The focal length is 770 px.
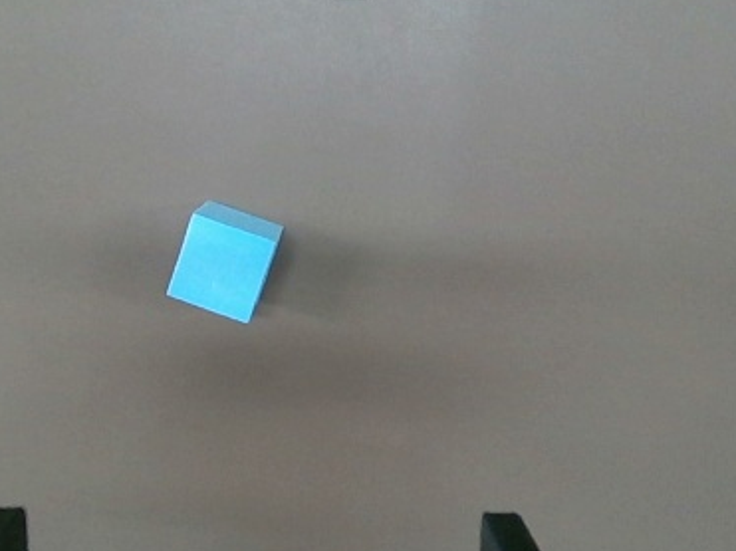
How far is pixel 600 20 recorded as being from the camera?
1.734 ft

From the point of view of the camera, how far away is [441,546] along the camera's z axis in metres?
0.63

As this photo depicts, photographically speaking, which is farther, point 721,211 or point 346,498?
point 346,498

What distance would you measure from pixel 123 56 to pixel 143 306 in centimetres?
18.5

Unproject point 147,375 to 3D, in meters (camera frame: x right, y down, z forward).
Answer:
(-0.171, 0.077, 0.587)

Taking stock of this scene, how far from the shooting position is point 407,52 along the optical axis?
1.738ft

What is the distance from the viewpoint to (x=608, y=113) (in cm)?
54.6

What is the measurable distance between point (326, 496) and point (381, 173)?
10.25 inches

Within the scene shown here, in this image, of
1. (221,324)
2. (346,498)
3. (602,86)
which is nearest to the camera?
(602,86)

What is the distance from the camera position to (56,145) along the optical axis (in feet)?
1.76

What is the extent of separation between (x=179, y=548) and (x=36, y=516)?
0.12 m

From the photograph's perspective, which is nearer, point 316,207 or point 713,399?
point 316,207

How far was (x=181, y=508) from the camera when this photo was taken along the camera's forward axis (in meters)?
0.62

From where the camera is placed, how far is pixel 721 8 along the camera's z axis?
0.53 meters

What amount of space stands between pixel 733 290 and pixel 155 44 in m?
0.45

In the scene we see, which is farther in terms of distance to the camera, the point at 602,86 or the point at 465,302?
the point at 465,302

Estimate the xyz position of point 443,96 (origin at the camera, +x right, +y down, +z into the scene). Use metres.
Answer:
(0.052, -0.126, 0.539)

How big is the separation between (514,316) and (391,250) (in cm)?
10.4

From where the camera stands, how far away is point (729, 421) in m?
0.61

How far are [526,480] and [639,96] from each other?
301mm

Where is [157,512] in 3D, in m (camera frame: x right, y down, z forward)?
(-0.170, 0.191, 0.617)

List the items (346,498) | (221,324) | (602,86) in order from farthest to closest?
(346,498), (221,324), (602,86)

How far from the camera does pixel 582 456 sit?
2.014 feet
